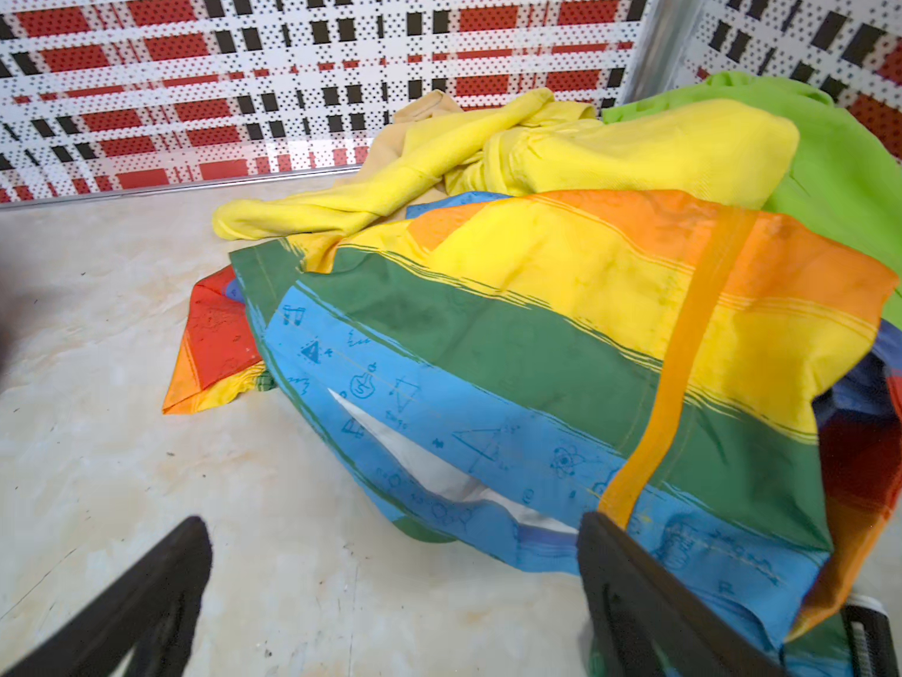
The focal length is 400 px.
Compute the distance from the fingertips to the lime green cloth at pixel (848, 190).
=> approximately 372 mm
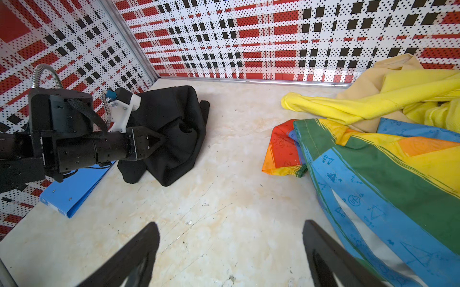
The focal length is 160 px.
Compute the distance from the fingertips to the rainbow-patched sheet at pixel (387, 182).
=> approximately 257 mm
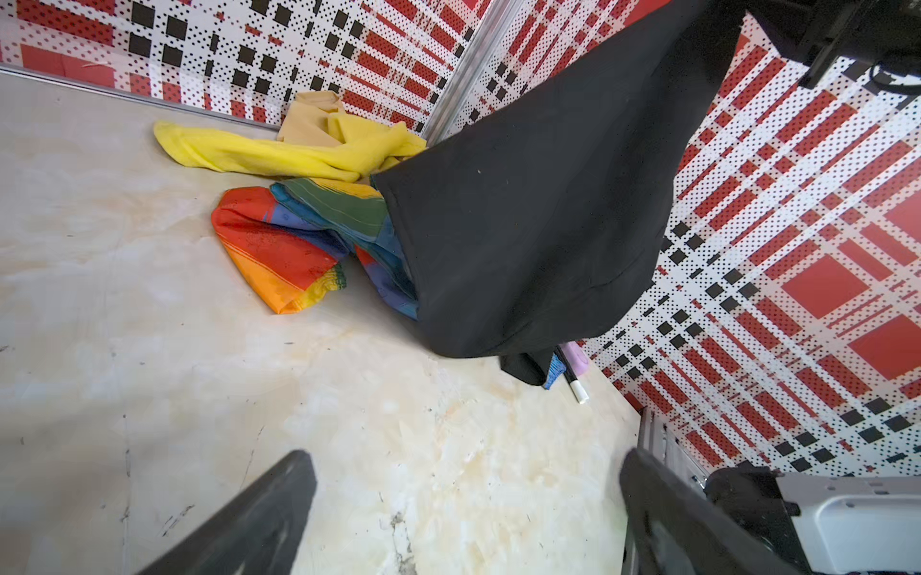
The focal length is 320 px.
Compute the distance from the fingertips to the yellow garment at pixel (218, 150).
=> approximately 412 mm
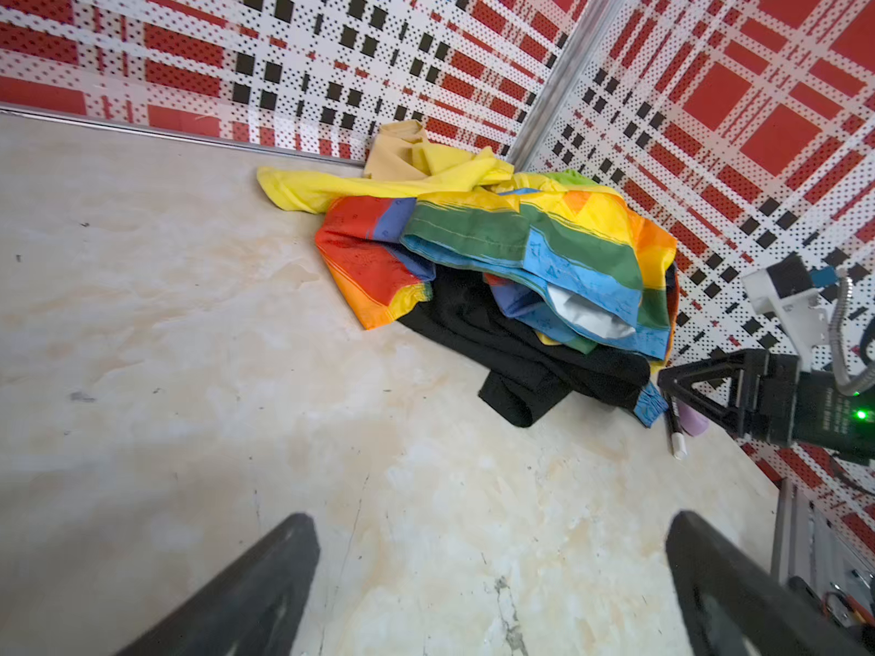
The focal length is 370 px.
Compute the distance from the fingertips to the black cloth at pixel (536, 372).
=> approximately 317 mm
